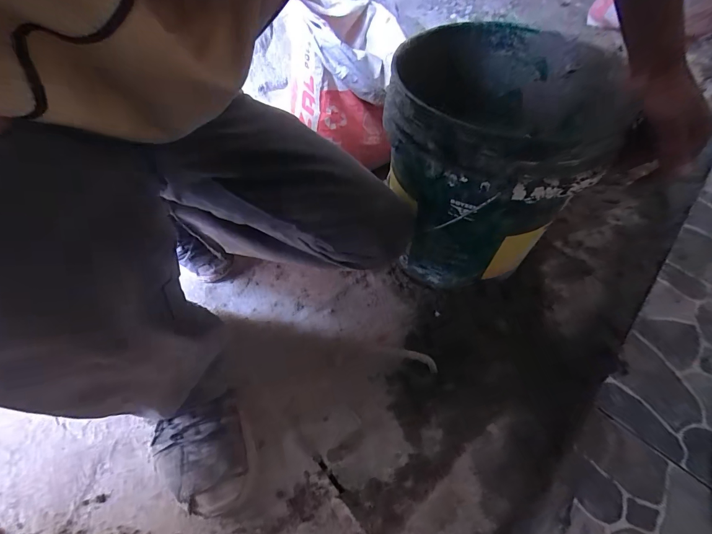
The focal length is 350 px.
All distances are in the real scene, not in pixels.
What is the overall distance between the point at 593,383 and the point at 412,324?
258 millimetres

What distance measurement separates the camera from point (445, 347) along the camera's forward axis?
1.742ft

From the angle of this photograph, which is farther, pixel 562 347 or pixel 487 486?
pixel 562 347

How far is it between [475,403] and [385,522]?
191mm

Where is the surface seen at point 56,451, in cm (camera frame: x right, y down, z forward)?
(-38.7, 23.9, 44.7)

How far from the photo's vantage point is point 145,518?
0.412 m

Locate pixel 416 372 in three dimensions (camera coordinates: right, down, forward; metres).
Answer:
(0.089, 0.155, 0.511)

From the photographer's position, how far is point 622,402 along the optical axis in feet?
1.533

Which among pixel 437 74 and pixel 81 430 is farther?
pixel 437 74

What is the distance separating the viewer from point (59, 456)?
445 millimetres

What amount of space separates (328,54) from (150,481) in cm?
69.8

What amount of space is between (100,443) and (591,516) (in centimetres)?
61.3

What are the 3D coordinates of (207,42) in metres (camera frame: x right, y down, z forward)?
(-0.079, -0.120, 0.185)

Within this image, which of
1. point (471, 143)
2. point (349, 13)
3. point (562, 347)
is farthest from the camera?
point (349, 13)

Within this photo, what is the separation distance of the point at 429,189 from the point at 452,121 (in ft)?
0.310

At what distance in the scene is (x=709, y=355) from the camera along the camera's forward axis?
20.15 inches

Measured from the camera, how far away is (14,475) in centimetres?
42.8

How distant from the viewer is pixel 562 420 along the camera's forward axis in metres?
0.455

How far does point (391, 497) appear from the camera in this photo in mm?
432

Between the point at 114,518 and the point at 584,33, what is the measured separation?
1790 millimetres

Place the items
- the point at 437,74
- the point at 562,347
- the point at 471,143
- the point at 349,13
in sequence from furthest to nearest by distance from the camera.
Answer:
the point at 349,13 > the point at 437,74 > the point at 562,347 > the point at 471,143

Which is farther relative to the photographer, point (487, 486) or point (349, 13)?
point (349, 13)

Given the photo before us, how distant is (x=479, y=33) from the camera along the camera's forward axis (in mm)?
518
